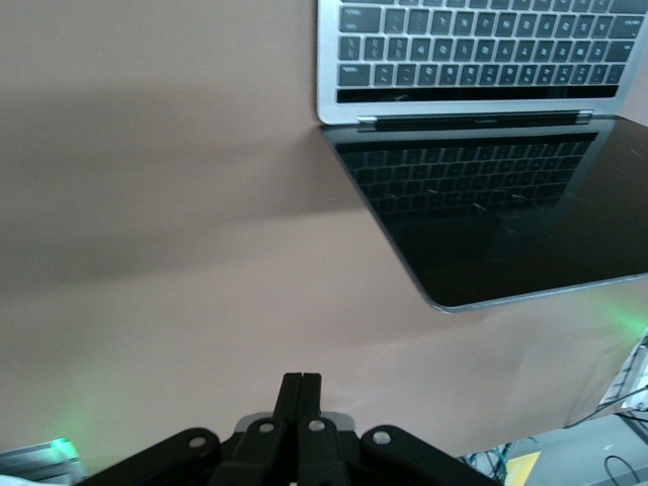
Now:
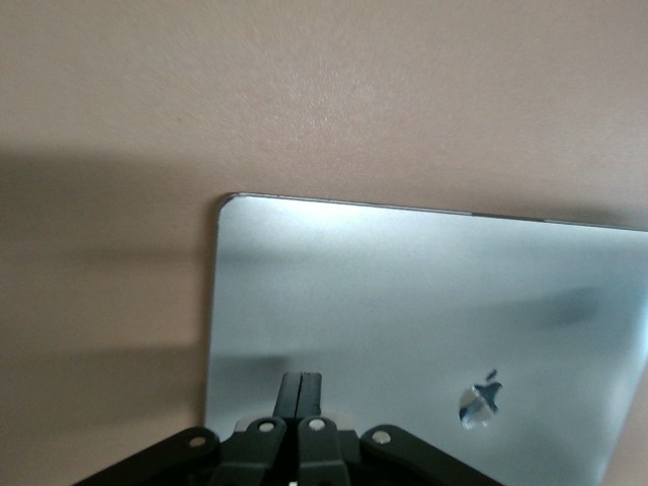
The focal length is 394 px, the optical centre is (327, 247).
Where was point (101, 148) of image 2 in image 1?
out of view
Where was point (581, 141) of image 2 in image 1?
out of view
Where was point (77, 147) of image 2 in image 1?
out of view
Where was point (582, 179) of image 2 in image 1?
out of view
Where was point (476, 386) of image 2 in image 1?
out of view
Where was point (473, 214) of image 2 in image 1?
out of view
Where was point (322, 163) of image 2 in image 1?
out of view
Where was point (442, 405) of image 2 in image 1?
out of view
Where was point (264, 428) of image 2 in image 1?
on the gripper
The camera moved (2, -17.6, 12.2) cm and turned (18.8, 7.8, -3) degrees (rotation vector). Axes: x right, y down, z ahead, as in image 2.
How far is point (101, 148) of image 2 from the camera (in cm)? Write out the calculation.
In image 1: out of view, so can't triangulate
Depth by eye ≈ 14.0 cm
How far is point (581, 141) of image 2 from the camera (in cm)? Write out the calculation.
In image 1: out of view, so can't triangulate
Depth by eye ≈ 22.3 cm
